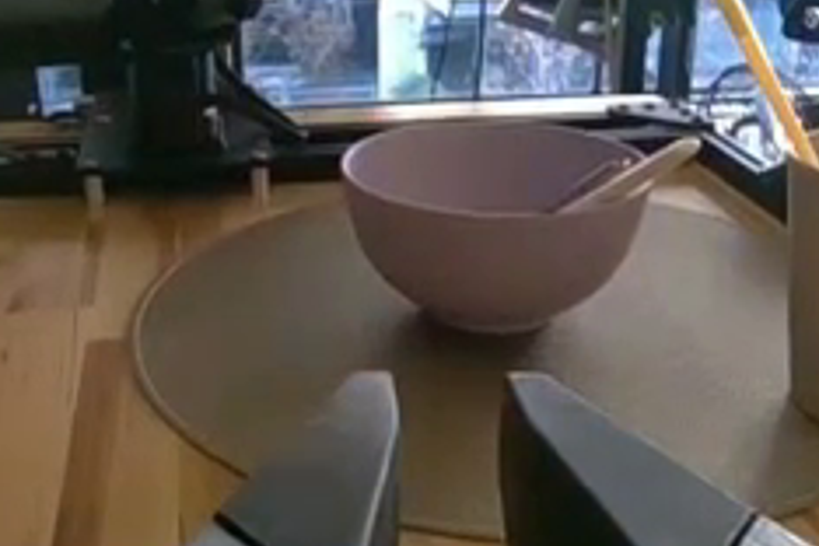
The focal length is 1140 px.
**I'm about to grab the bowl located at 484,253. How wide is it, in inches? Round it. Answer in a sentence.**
The span of the bowl located at 484,253 from edge to edge is 5 inches.

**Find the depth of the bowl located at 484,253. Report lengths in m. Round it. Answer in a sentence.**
The bowl located at 484,253 has a depth from the camera of 0.49 meters.

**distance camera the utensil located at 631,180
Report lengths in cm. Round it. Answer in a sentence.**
The camera is separated from the utensil located at 631,180 by 50 centimeters.

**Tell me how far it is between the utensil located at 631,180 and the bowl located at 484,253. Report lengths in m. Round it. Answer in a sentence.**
Going straight from the utensil located at 631,180 to the bowl located at 484,253 covers 0.08 meters.

